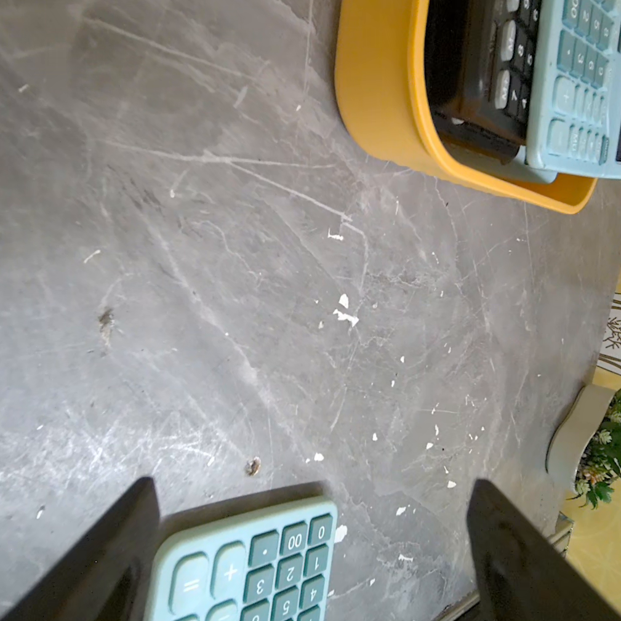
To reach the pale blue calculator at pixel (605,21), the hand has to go right.
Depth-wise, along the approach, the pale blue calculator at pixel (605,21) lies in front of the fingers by 231 mm.
